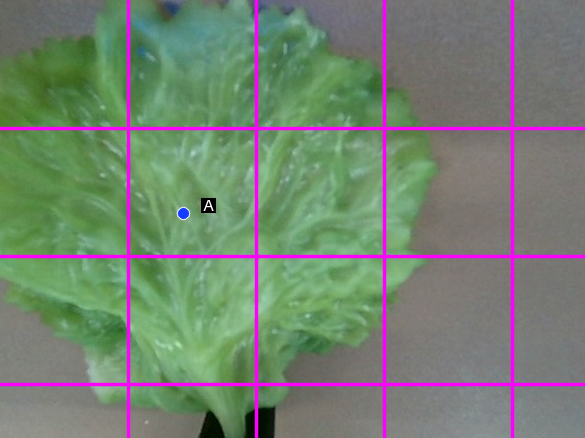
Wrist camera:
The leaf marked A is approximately 102mm in width.
